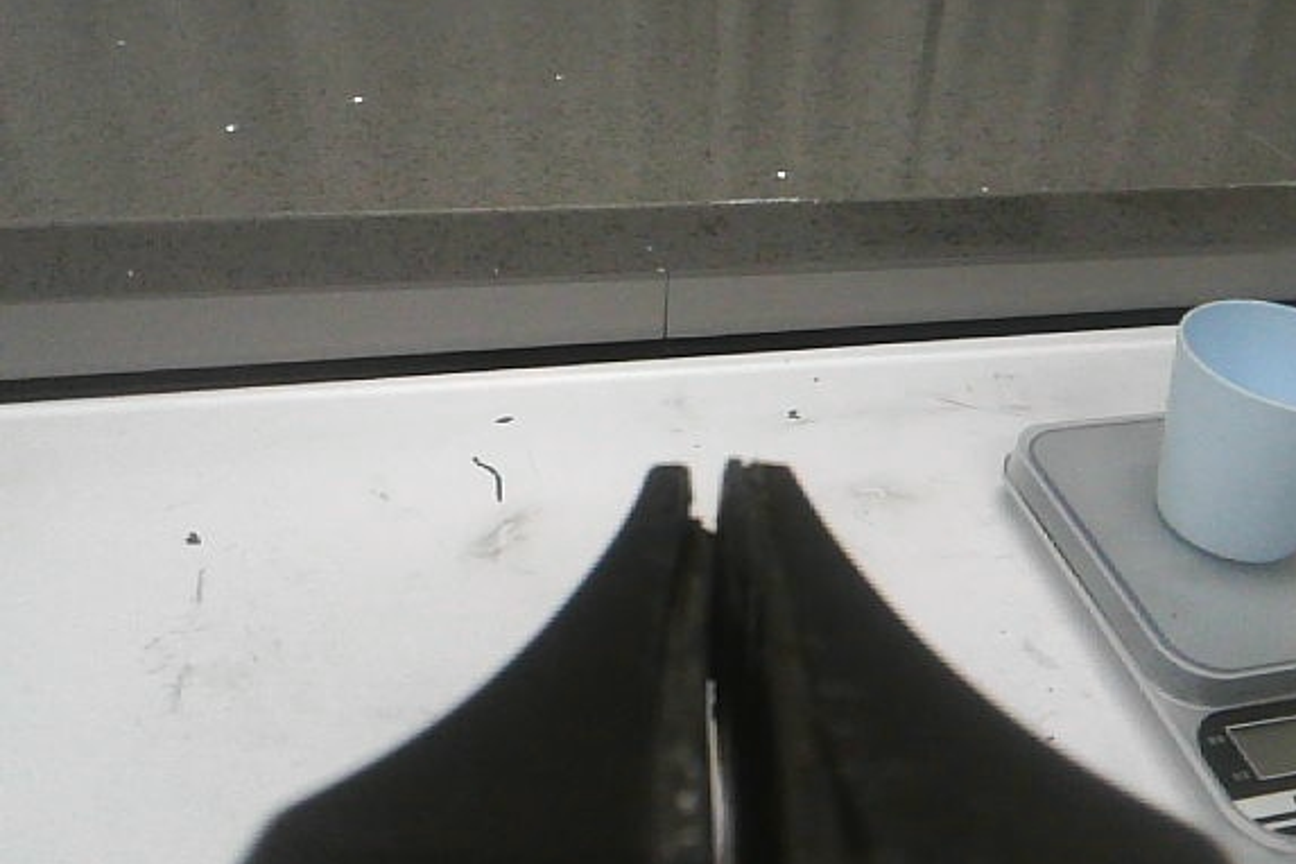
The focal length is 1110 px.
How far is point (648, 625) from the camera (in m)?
0.085
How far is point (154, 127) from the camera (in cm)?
60.7
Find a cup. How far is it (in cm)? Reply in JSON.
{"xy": [1267, 428], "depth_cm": 39.3}
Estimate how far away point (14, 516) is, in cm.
47.5
